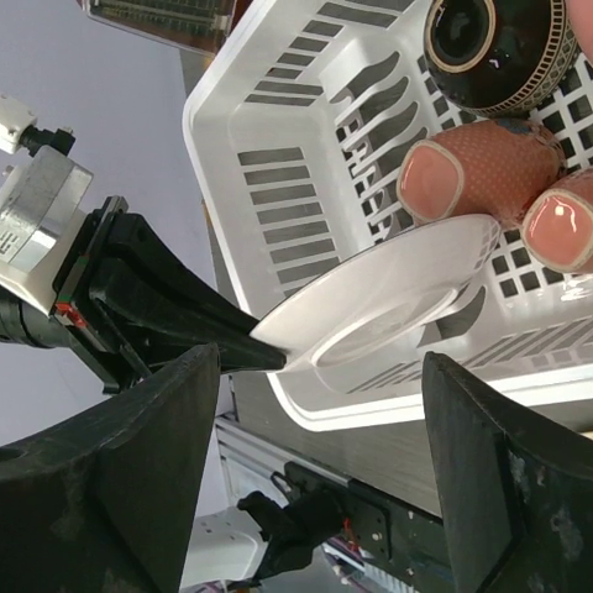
### what's the forward distance to the mug located at (584, 235) from the fingertips along the gripper's pointing direction
[inches]
About 5.0 inches

### Give me the range from the camera to the plate located at (399, 284). [inches]
About 11.8 inches

### Which way should the end effector shift to line up with the plate located at (399, 284), left or right?
Right

### Estimate the left/right move needed to align the gripper with the mug located at (584, 235). [inches]
Right: 5.5 inches

